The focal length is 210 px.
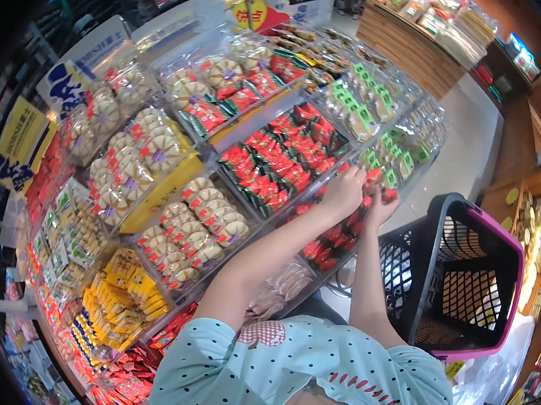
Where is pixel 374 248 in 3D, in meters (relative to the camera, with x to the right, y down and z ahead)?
(0.225, 0.099, 0.407)

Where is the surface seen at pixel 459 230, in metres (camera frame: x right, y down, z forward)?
(0.538, 0.076, 0.409)

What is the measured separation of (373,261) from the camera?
0.39 m

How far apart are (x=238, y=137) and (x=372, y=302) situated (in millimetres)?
473

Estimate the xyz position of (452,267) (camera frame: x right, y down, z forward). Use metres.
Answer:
(0.814, 0.288, 0.641)

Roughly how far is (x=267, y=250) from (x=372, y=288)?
228mm

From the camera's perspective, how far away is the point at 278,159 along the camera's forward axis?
48.1 cm

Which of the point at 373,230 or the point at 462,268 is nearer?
the point at 373,230

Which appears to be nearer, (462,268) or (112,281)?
(112,281)

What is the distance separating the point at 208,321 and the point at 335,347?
17.2 centimetres

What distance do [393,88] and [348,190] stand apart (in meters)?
0.44

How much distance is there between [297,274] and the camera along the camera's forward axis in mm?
521

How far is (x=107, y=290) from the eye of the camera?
0.36 metres

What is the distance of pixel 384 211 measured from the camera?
43.1 cm

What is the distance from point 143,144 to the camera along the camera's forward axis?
0.38 meters

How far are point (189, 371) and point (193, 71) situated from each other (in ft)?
1.85

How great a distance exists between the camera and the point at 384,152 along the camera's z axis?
626 mm

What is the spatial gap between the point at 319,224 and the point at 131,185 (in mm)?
398

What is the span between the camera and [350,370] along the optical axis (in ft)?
0.56

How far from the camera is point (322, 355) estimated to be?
20.9cm
